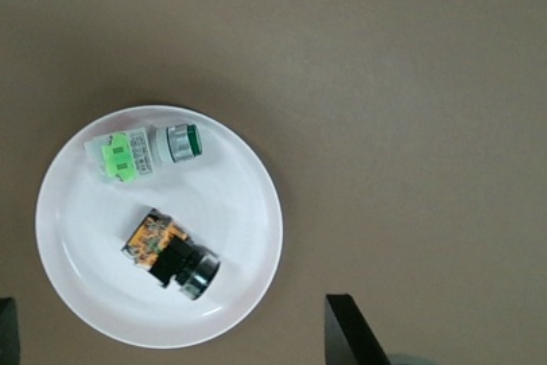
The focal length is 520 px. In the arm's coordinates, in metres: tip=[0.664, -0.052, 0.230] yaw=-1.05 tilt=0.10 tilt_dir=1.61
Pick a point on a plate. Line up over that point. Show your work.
Plate: pixel (218, 194)
Where the gripper would land: (214, 172)
Gap right in the image ≈ 0.003 m
Gap up in the image ≈ -0.017 m
Image right, in the arm's axes = (cos(yaw), sin(yaw)) = (cos(-1.05), sin(-1.05)) = (0.498, -0.867)
Image up, in the arm's axes = (-sin(yaw), cos(yaw)) = (0.867, 0.498)
Move = gap right × image right + gap up × image up = 0.003 × (0.498, -0.867) + (-0.017) × (0.867, 0.498) = (-0.013, -0.011) m
New position = tip + move = (0.664, -0.052) + (-0.013, -0.011) = (0.651, -0.063) m
Length of the move = √((-0.013)² + (-0.011)²) = 0.017 m
Lined up already (within 0.02 m)? 0.017 < 0.02, so yes
